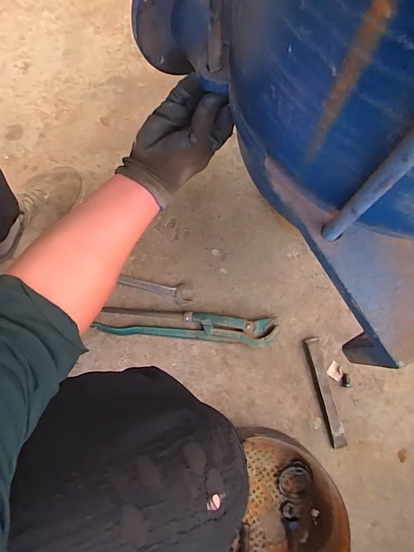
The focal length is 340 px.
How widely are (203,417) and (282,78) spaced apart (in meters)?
0.273

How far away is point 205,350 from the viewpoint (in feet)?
2.256

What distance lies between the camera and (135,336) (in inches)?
27.34

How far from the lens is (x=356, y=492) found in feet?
2.100

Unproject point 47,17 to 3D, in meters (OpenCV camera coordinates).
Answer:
(-0.401, -0.652, 0.857)

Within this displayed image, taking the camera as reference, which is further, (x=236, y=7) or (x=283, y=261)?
(x=283, y=261)

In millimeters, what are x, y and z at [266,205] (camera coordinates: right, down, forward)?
(131, -155, 750)

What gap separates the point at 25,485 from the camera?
241 millimetres

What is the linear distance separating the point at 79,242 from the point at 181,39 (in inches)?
12.04

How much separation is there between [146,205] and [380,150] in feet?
0.891

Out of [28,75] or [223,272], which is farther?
[28,75]

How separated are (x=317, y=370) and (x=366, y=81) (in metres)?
0.559

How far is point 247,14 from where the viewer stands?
264 millimetres

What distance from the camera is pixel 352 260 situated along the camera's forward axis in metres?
0.328

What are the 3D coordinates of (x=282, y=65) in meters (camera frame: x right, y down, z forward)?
(0.054, -0.151, 0.244)

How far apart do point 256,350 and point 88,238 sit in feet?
1.400

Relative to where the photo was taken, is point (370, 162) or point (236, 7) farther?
point (236, 7)

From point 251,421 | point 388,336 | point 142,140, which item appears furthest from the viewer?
point 251,421

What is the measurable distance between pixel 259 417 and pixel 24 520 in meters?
0.496

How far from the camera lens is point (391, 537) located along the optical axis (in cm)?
62.3

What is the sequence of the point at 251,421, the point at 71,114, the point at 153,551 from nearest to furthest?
1. the point at 153,551
2. the point at 251,421
3. the point at 71,114

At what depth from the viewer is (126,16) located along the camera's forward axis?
851 mm

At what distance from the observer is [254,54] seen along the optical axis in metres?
0.279
